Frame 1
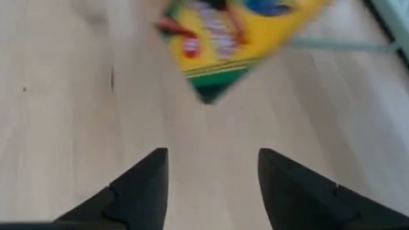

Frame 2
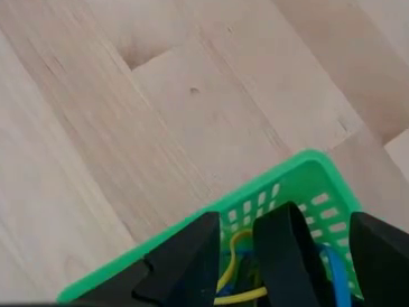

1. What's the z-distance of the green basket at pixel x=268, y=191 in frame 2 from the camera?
14.4 centimeters
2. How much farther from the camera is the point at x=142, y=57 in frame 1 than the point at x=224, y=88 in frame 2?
14.6 centimeters
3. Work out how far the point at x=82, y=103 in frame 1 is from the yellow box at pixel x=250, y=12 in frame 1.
20.8 centimeters
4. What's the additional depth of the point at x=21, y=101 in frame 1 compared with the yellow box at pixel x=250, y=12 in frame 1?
11.4 centimeters
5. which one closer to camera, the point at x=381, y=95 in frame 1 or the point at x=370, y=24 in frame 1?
The point at x=381, y=95 in frame 1
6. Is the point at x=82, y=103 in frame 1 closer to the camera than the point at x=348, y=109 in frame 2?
No
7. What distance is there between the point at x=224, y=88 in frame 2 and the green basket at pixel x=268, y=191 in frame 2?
8.2 centimeters
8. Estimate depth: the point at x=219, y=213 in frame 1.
28.9 centimeters
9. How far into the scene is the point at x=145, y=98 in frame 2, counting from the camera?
20.6 centimeters
